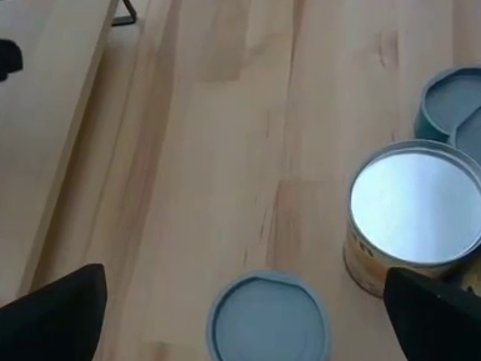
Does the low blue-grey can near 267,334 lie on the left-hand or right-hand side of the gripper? right
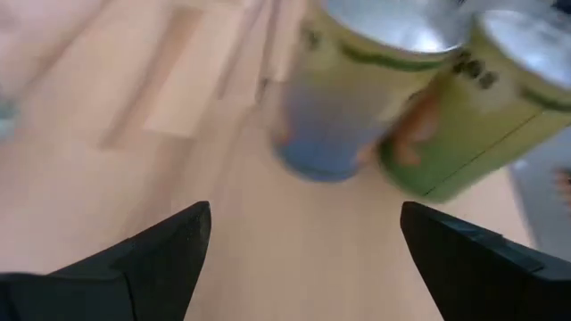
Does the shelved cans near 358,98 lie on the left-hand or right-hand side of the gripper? right
